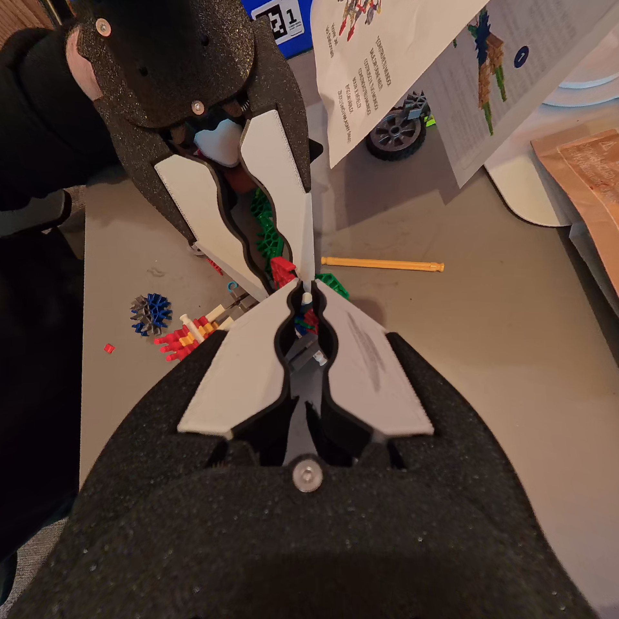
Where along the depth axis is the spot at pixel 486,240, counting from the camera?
7.0 in.
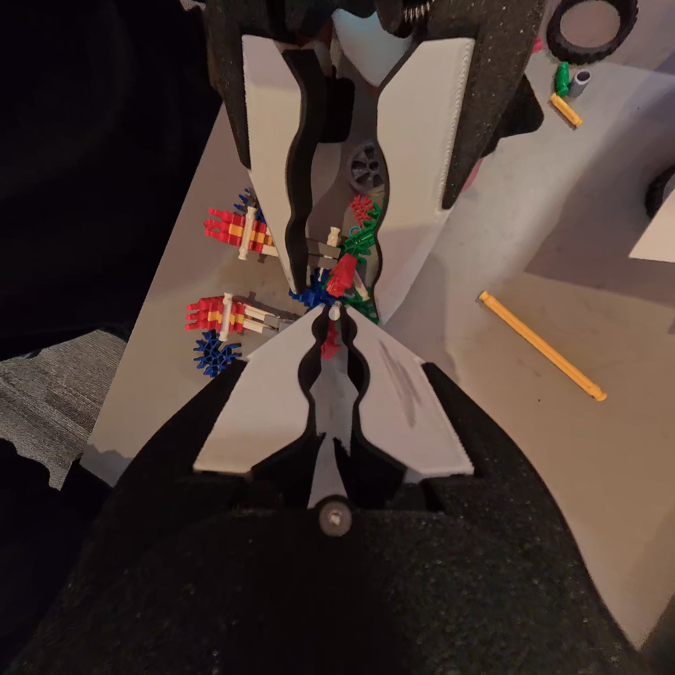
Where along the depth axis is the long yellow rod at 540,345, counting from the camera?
6.5 in.
